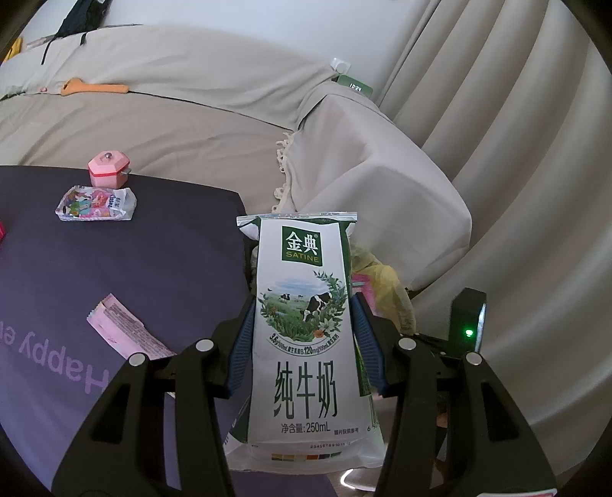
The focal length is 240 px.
range to pixel [318, 343] (cm) ... 10
range to the milk carton at [306, 321] (cm) ... 11
range to pixel [414, 201] (cm) ... 33
range to pixel [231, 137] (cm) ... 54
range to pixel [331, 191] (cm) ... 31
